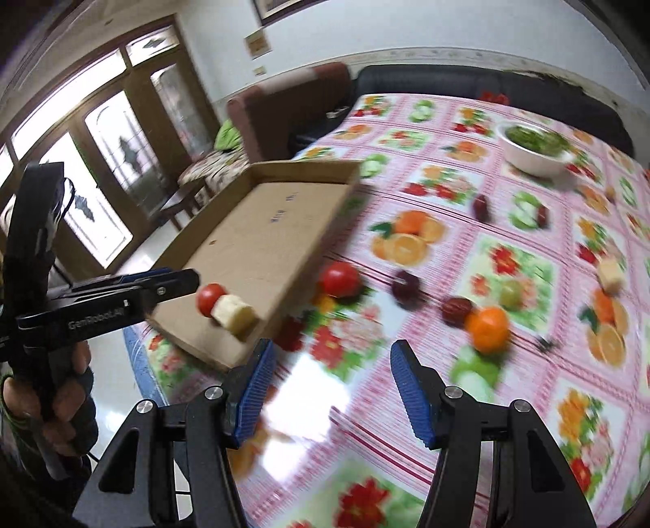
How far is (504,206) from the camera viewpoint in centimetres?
24.8

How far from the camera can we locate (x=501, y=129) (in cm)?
28.1

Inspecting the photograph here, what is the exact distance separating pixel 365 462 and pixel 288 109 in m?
1.568

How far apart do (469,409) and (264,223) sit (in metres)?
0.311

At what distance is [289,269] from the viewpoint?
257 millimetres

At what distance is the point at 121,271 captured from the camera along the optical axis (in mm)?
2075

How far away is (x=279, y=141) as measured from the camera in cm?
127.6

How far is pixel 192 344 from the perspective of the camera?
0.711 ft

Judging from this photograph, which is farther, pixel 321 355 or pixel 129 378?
pixel 129 378

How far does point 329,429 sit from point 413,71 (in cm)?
172.3

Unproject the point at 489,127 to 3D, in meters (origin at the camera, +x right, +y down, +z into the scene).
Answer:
(0.314, -0.295, 0.351)

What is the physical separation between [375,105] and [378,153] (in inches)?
8.67

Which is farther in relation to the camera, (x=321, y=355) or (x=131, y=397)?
(x=131, y=397)

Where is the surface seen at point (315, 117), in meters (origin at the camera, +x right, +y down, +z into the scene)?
(-0.098, -1.028, 1.378)

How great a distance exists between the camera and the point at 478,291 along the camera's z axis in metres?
0.193

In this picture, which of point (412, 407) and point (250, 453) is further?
point (250, 453)

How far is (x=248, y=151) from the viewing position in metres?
1.278

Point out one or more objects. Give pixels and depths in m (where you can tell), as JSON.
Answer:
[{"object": "fruit-print tablecloth", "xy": [528, 228], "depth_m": 0.218}, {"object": "white bowl", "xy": [532, 156]}]
